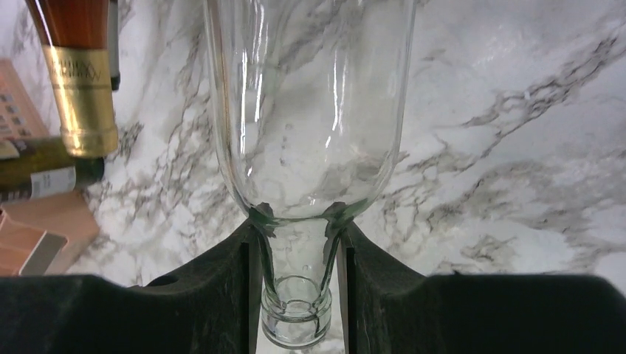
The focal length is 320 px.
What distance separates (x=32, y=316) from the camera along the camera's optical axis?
0.03 metres

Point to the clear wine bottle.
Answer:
(310, 110)

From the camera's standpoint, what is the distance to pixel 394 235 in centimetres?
24.8

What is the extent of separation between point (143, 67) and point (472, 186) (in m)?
0.35

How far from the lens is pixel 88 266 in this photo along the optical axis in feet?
1.73

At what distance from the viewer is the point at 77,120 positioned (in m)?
0.18

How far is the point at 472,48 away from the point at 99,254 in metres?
0.57

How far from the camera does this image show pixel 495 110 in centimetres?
19.7

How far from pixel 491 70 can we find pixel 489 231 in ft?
0.34

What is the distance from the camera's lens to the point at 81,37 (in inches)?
6.51

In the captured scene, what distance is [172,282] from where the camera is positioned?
7.2 cm

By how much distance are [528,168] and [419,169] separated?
65 mm

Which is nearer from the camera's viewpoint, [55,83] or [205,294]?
[205,294]

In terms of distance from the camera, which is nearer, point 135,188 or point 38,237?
point 135,188

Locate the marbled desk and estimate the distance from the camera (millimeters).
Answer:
[517,147], 196 millimeters

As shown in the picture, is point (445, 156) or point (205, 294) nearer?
point (205, 294)

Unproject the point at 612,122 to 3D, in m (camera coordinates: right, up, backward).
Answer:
(0.162, 0.031, -0.172)

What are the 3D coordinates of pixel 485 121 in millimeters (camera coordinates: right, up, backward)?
(108, 37, -202)

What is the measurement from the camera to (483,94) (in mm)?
199

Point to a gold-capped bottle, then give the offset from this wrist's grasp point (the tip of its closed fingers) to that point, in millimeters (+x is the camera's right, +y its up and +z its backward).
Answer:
(77, 96), offset (-125, 65, -25)
